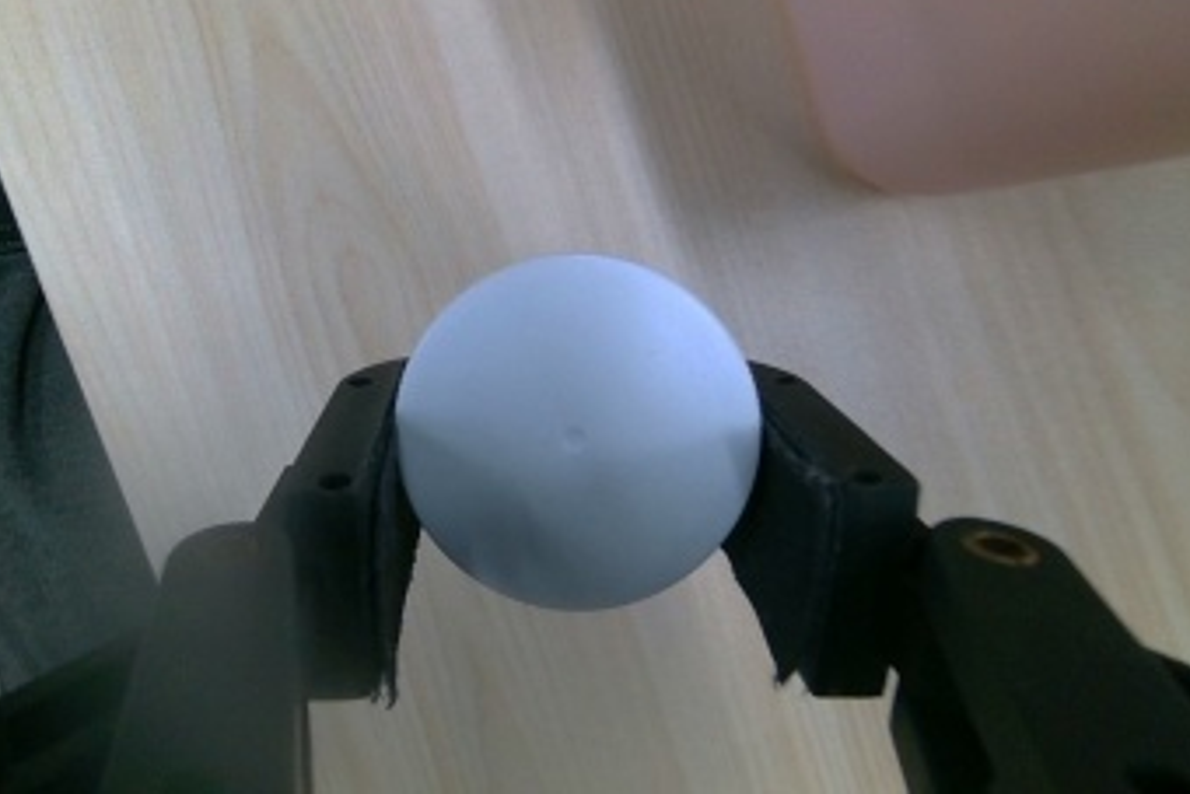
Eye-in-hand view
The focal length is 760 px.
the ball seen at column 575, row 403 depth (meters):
0.075
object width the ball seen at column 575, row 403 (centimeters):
3.7
